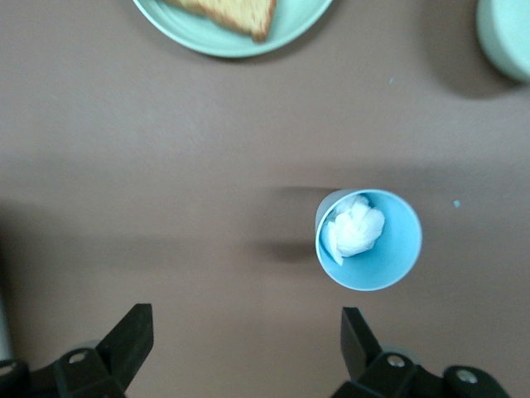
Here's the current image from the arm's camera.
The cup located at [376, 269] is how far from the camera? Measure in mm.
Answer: About 265 mm from the camera.
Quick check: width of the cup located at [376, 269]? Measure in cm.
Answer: Around 8.4 cm, I'd say.
